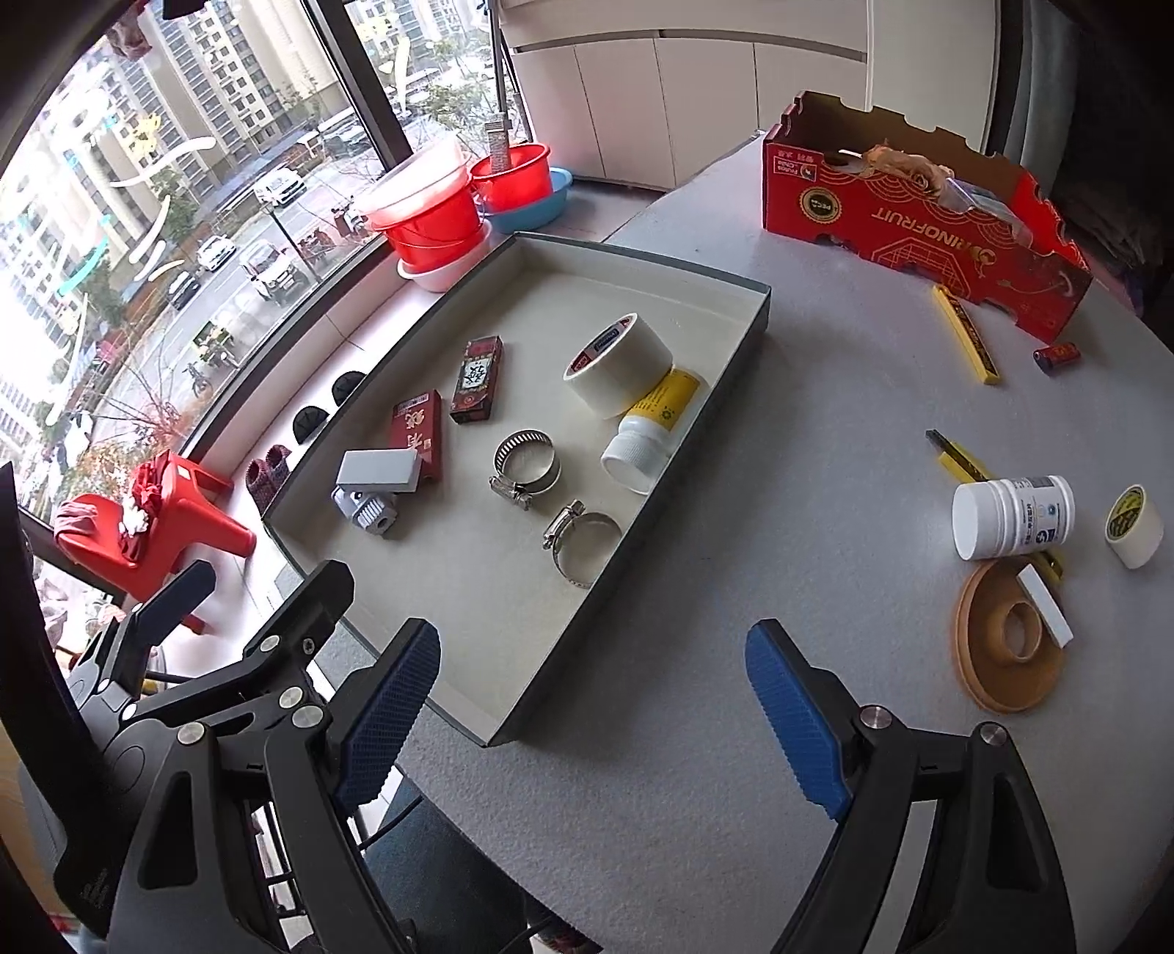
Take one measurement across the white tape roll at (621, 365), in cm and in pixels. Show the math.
Actual span ≈ 5.0 cm
Edge pixels: (584, 401), (654, 331)
Span in the image = sqrt((654 - 584)^2 + (401 - 331)^2) = 99 px
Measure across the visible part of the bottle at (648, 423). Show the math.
Actual span ≈ 2.9 cm
Edge pixels: (628, 411), (680, 442)
Span in the image = sqrt((680 - 628)^2 + (442 - 411)^2) = 61 px
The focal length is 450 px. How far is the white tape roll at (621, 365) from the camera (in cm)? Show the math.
Depth = focal length * actual span / span in the image = 450 * 5.0 / 99 = 22.7 cm
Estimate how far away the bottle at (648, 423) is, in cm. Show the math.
Depth = focal length * actual span / span in the image = 450 * 2.9 / 61 = 21.4 cm
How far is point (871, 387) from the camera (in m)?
0.235
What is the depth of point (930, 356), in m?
0.236
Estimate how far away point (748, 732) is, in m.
0.174
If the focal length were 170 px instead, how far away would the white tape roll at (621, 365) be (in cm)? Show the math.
Depth = focal length * actual span / span in the image = 170 * 5.0 / 99 = 8.6 cm
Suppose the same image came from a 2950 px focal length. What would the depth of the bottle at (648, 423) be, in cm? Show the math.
Depth = focal length * actual span / span in the image = 2950 * 2.9 / 61 = 140.2 cm
